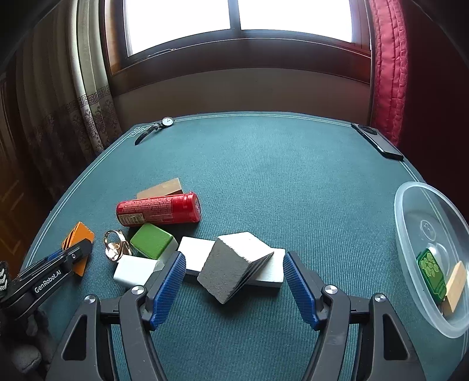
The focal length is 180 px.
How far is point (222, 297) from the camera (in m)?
0.12
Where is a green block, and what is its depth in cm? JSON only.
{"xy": [152, 242], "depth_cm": 14.8}
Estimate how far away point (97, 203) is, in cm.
22.6
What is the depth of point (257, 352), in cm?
9.8
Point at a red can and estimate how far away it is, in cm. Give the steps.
Position in the image: (160, 209)
Endpoints: (157, 196), (159, 224)
Size in pixels = √((159 - 157)² + (224 - 196)²) = 28 px
True size ≈ 2.7 cm
Depth = focal length · true size / size in pixels = 180 · 2.7 / 28 = 17.4 cm
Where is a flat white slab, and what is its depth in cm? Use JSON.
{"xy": [193, 253], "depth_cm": 14.3}
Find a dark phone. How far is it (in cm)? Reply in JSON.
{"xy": [378, 141], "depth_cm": 30.3}
